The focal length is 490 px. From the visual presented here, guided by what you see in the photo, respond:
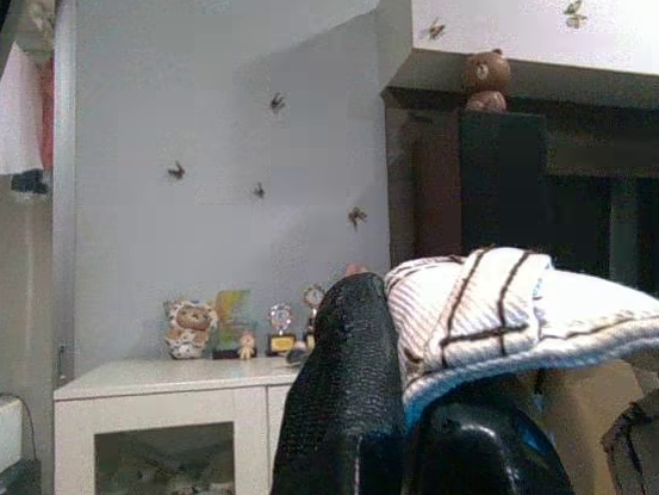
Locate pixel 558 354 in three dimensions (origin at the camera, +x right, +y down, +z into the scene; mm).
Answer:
(28, 13, 58)

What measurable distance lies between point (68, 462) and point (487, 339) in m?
1.040

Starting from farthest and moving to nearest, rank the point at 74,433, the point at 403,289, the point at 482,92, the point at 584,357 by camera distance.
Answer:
1. the point at 482,92
2. the point at 74,433
3. the point at 403,289
4. the point at 584,357

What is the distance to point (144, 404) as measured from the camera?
921 millimetres

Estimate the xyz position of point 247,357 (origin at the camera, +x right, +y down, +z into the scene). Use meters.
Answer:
(-0.202, 0.269, 1.192)

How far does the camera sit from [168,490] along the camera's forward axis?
94.8cm

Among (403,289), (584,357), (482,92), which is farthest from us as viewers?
(482,92)

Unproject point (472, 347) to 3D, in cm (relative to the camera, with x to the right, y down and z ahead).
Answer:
(1.8, 1.3, 6.1)

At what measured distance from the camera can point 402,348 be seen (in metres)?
0.068

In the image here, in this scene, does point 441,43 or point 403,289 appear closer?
point 403,289

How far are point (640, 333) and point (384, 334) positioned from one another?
32mm

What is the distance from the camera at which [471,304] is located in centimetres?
6.5

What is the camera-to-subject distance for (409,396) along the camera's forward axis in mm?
63

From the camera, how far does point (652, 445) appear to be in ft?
0.275

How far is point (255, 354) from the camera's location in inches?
48.38

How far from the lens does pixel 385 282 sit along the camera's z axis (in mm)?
87

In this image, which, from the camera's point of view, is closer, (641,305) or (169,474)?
(641,305)

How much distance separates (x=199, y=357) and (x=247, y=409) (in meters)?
0.305

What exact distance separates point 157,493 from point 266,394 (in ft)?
0.930

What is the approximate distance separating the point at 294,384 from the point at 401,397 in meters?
0.015

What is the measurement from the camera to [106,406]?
2.980 ft
